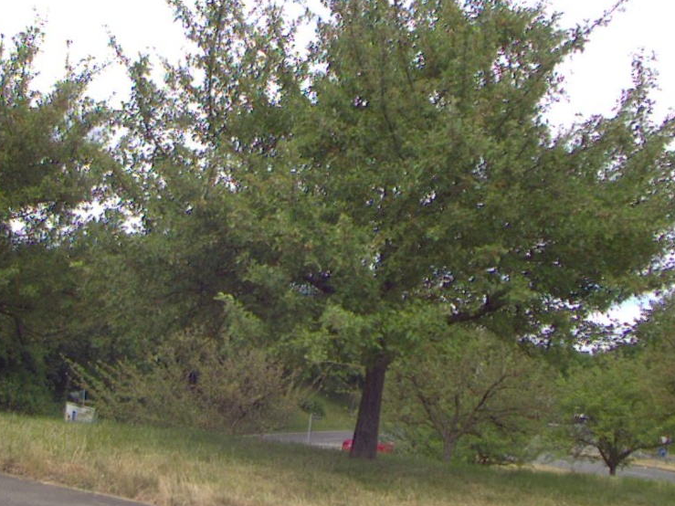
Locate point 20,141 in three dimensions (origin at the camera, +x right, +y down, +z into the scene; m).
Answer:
(-4.67, -1.61, 13.04)

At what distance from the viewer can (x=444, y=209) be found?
1018 cm

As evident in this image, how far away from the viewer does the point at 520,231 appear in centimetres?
1048

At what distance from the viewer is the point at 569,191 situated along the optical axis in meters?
9.98

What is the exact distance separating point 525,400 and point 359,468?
13322 mm

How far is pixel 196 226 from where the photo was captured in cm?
965

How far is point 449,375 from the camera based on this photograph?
1045 inches

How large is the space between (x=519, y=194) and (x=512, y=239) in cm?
134

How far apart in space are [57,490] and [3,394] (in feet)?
135

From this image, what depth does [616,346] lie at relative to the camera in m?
13.1

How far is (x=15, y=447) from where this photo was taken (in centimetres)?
889

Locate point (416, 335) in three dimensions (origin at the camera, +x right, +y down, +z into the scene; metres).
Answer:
(0.75, 0.79, 9.05)

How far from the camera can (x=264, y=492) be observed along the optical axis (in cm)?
879

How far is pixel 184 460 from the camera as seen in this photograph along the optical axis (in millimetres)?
9940

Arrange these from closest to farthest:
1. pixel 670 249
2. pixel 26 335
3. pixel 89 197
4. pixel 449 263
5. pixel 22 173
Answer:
pixel 449 263 < pixel 670 249 < pixel 22 173 < pixel 89 197 < pixel 26 335

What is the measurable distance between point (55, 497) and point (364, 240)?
4589 millimetres

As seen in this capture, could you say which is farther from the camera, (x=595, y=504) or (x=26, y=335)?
(x=26, y=335)

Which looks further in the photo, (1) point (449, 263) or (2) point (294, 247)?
(1) point (449, 263)

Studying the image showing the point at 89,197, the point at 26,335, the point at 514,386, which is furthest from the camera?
the point at 514,386

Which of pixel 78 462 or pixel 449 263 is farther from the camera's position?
pixel 449 263

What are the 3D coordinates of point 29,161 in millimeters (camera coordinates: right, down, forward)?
(-4704, -1369, 13490)

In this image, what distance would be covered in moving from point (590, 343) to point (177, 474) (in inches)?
210

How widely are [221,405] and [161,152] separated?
16.4 m
